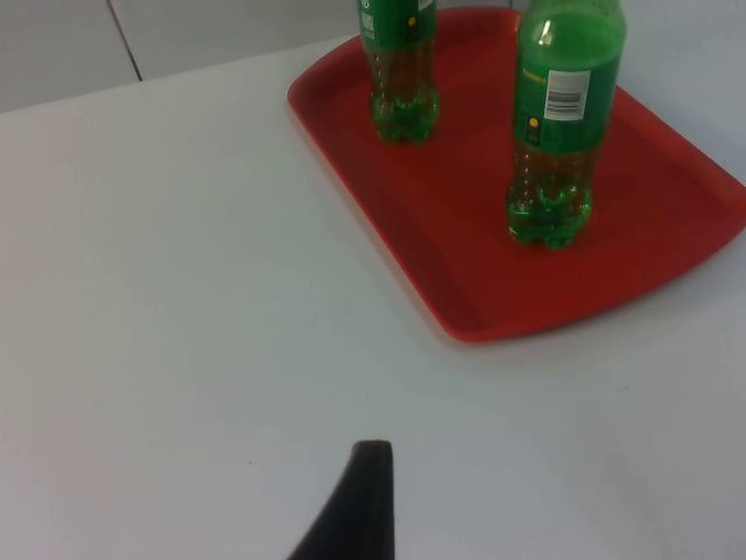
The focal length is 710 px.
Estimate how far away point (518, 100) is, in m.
0.458
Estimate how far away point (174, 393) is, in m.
0.483
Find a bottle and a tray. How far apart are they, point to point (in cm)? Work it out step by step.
Bottle: at (571, 40), depth ~ 40.5 cm
Tray: at (669, 209), depth ~ 54.8 cm
Offset in the image plane ~ 13.8 cm
Depth offset = 54.8 - 40.5 = 14.3 cm
Distance = sqrt(offset in the image plane**2 + depth offset**2) = sqrt(13.8**2 + 14.3**2) = 19.9 cm
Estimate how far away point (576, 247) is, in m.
0.532
